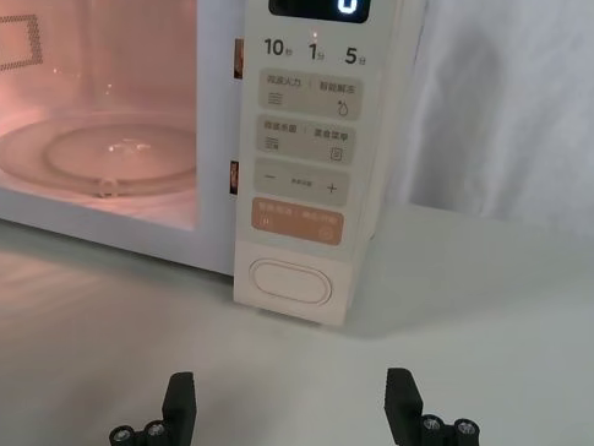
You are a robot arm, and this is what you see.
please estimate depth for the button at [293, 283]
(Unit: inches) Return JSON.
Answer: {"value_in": 12.7}
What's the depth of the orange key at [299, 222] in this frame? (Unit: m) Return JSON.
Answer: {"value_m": 0.302}
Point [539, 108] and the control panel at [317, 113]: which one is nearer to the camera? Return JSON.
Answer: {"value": "control panel at [317, 113]"}
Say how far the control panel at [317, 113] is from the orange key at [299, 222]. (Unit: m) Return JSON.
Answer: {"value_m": 0.069}
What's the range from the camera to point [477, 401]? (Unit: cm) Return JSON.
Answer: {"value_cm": 30.6}
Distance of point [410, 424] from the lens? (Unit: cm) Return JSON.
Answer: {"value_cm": 15.4}
